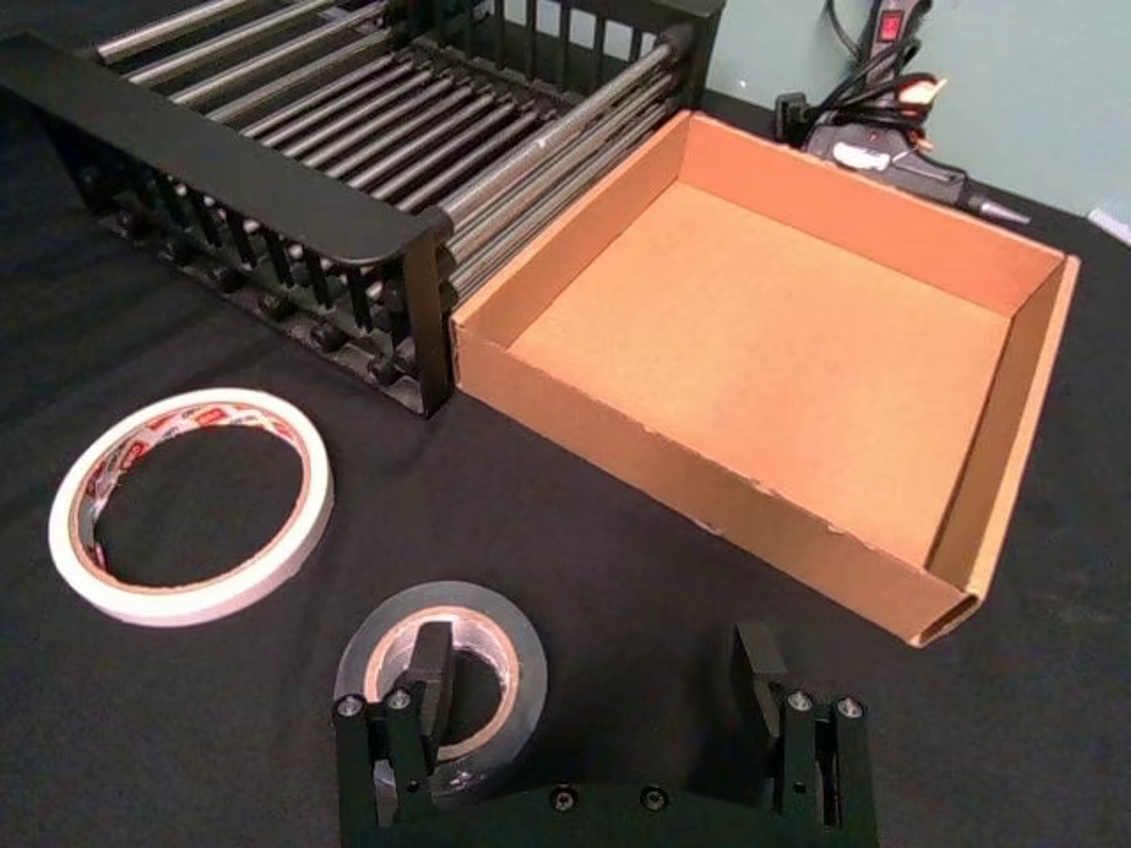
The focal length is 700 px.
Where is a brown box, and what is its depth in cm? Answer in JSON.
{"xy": [803, 352], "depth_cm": 31.7}
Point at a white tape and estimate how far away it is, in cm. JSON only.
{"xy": [221, 596], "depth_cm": 22.1}
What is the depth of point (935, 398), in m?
0.30
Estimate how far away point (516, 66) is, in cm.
42.7
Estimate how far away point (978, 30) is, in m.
0.37
